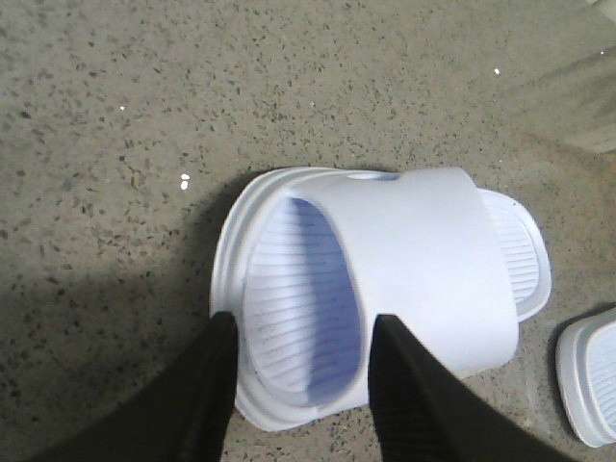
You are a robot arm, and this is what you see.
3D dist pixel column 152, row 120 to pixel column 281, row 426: 0.12 meters
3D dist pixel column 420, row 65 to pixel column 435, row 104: 0.03 meters
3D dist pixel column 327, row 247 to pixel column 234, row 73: 0.09 meters
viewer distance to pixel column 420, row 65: 0.31 meters
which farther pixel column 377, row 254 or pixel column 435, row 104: pixel column 435, row 104
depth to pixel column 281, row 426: 0.16 meters
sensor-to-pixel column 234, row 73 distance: 0.21 meters
